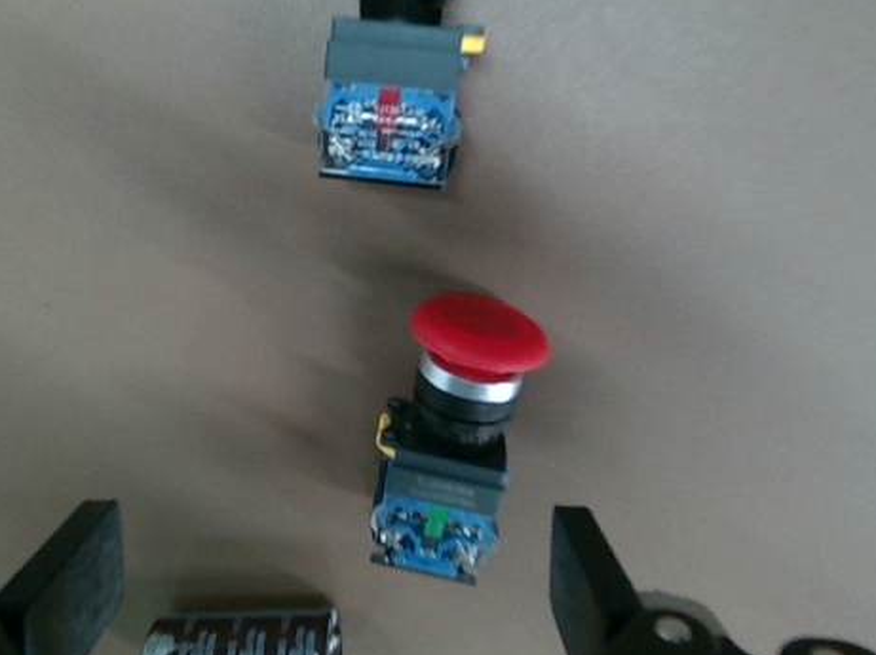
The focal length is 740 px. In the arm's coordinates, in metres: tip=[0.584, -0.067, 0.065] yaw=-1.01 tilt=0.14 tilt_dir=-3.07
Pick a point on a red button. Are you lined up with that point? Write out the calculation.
Red button: pixel (477, 338)
Spot straight below the gripper: (369, 397)
Gap right in the image ≈ 0.031 m
Gap up in the image ≈ 0.031 m
Image right, in the arm's axes = (cos(yaw), sin(yaw)) = (cos(-1.01), sin(-1.01)) = (0.532, -0.847)
Image up, in the arm's axes = (-sin(yaw), cos(yaw)) = (0.847, 0.532)
Move = gap right * image right + gap up * image up = 0.031 * (0.532, -0.847) + 0.031 * (0.847, 0.532) = (0.043, -0.010) m
Goal = tip + move = (0.584, -0.067) + (0.043, -0.010) = (0.627, -0.077) m
Length of the move = sqrt(0.043^2 + (-0.010)^2) = 0.044 m
Lined up (within 0.02 m)? 0.044 >= 0.02, so no
